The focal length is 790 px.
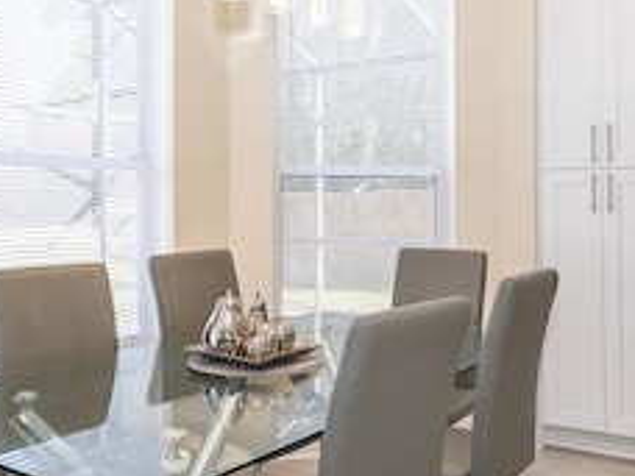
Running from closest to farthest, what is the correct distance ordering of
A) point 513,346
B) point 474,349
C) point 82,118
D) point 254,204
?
point 513,346 → point 474,349 → point 82,118 → point 254,204

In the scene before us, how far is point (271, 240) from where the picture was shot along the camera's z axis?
12.4 feet

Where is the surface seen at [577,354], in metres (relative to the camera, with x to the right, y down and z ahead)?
(1.24, 0.56, 3.83)

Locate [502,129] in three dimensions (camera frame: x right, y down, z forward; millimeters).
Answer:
(917, -545, 3956)

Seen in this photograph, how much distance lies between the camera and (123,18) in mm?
3275

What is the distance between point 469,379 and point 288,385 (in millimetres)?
865

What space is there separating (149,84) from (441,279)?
1.50 metres

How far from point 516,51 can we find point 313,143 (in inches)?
43.7

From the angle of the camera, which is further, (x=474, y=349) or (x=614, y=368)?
(x=614, y=368)

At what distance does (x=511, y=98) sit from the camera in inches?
155

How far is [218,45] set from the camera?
12.0 ft

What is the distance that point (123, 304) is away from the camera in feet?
10.9

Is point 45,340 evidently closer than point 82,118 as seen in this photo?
Yes

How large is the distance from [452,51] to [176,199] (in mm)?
1571

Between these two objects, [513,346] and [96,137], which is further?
[96,137]

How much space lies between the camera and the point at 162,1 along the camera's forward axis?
3.41m

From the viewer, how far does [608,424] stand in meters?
3.76

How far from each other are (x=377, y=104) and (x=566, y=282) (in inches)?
49.6

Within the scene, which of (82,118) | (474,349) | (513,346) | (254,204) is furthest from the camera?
(254,204)

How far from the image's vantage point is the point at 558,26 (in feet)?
12.6

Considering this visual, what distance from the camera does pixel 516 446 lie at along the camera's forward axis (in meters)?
2.25

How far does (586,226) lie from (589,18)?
0.99m

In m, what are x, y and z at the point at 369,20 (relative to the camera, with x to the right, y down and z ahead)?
(0.25, -1.07, 3.85)
